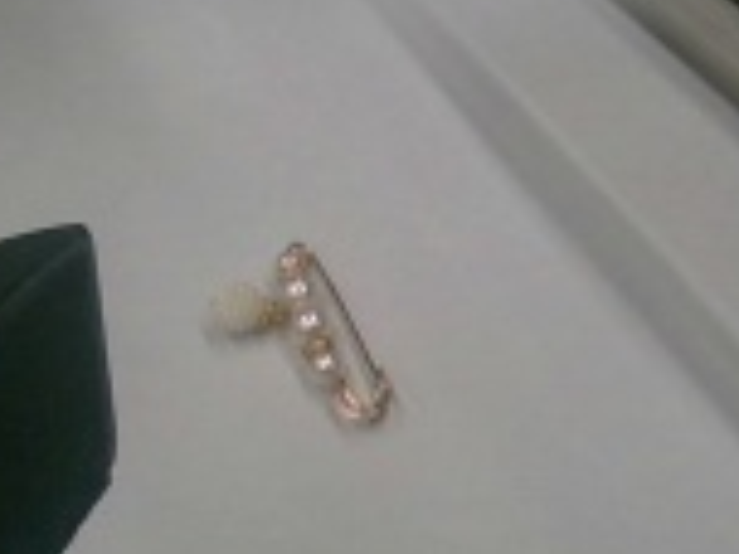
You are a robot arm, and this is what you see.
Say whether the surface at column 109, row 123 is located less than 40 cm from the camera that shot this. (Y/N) Y
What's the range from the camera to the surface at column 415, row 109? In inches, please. about 12.1 in
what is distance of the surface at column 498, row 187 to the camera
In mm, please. about 283 mm
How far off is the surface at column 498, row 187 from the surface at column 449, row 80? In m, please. about 0.050 m
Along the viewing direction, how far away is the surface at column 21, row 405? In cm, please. about 8.0 cm
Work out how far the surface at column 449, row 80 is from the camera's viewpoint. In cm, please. about 31.6 cm
